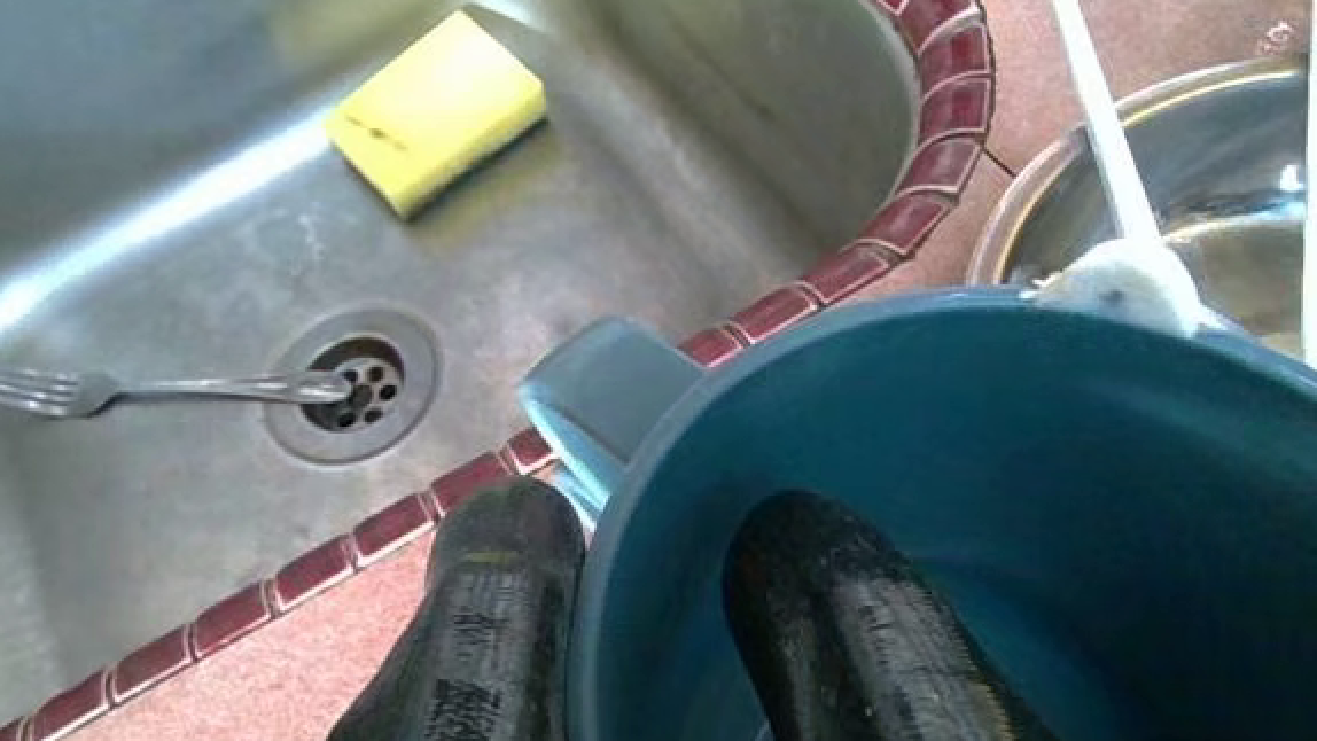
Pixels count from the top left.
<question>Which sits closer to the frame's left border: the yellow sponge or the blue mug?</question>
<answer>the yellow sponge</answer>
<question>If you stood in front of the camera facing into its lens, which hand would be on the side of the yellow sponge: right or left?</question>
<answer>right</answer>
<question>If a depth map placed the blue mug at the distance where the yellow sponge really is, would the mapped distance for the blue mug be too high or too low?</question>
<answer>too high</answer>
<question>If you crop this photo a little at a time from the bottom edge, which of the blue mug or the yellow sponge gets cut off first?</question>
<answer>the blue mug</answer>
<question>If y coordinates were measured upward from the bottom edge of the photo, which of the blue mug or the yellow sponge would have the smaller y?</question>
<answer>the blue mug</answer>
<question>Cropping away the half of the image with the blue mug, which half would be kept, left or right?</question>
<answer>left</answer>
